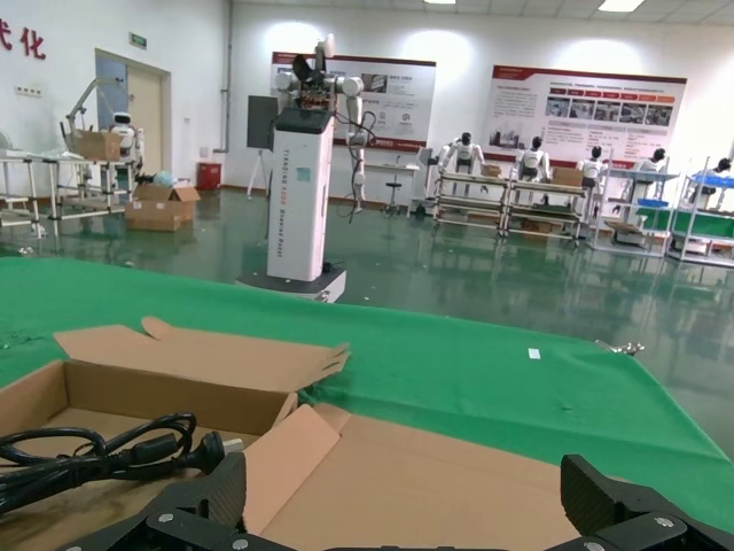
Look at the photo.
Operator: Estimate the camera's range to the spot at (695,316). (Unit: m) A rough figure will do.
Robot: 3.4 metres.
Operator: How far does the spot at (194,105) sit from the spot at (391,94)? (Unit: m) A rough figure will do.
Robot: 2.9 metres.
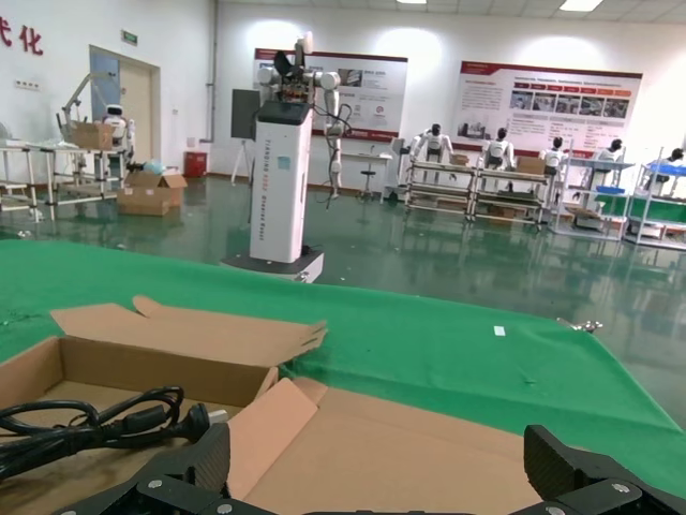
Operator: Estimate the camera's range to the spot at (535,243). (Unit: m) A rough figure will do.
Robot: 4.9 metres.
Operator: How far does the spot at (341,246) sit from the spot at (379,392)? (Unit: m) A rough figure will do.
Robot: 3.7 metres.
